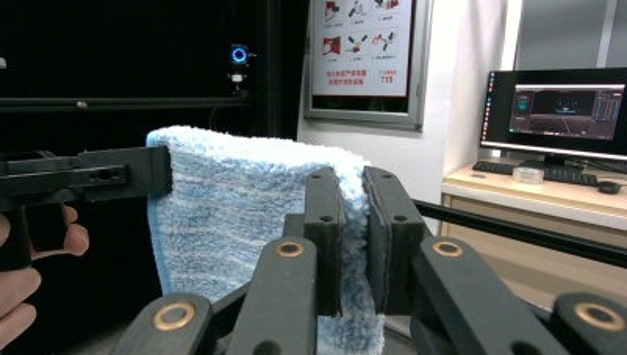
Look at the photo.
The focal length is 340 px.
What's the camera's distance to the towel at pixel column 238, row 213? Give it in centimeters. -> 15.3
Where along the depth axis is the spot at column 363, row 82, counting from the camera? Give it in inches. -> 57.2
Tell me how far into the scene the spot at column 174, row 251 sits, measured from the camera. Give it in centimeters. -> 17.8
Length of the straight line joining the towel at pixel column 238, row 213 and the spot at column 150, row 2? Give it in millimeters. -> 1274
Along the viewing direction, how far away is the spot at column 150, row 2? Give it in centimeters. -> 114.6
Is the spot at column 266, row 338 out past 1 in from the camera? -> yes
